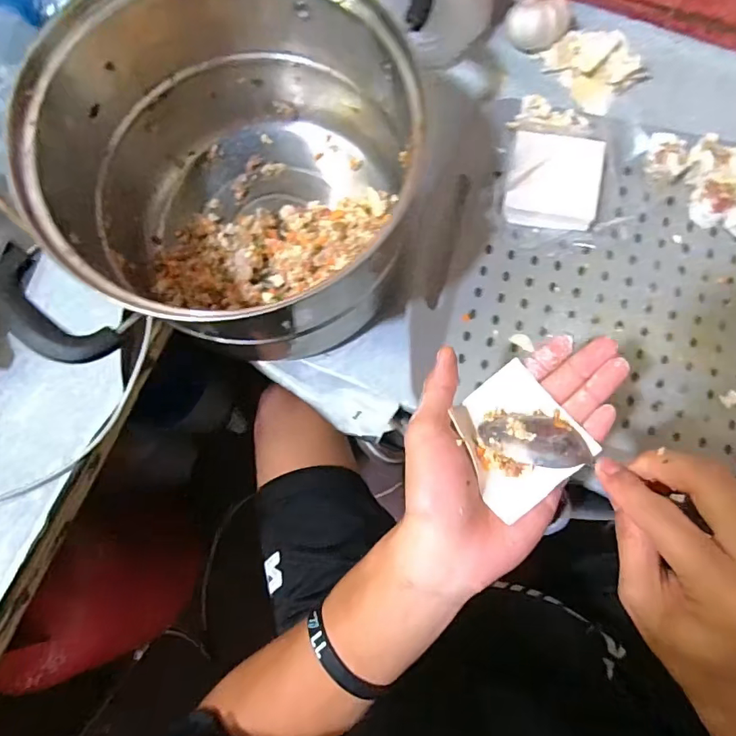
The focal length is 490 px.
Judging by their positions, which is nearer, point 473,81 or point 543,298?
point 543,298

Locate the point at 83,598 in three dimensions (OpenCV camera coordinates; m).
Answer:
(-0.404, 0.335, 0.704)

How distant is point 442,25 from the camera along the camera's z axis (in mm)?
461

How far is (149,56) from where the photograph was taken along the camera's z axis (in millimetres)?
400

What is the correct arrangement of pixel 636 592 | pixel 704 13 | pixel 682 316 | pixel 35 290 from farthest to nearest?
1. pixel 704 13
2. pixel 682 316
3. pixel 35 290
4. pixel 636 592

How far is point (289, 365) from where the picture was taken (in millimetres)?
449

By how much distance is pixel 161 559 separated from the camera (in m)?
0.823

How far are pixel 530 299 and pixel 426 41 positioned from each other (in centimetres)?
24.8

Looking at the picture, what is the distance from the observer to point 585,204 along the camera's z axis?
0.428 m

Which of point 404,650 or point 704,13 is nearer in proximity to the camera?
point 404,650

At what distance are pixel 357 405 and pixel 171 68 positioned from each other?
29.8cm

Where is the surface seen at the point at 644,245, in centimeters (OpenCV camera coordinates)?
(24.6, -10.5, 42.9)

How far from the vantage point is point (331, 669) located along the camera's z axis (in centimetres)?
26.5

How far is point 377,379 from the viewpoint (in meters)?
0.428

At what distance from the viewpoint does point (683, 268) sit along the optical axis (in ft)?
1.378

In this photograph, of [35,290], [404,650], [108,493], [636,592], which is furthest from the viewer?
[108,493]

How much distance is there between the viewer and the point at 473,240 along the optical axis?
44.2 centimetres

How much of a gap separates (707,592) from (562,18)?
0.481m

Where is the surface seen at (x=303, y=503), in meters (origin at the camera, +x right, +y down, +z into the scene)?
(-0.068, 0.152, 0.530)

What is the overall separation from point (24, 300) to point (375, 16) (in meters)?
0.280

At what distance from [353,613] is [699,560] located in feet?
0.589

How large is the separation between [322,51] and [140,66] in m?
0.134
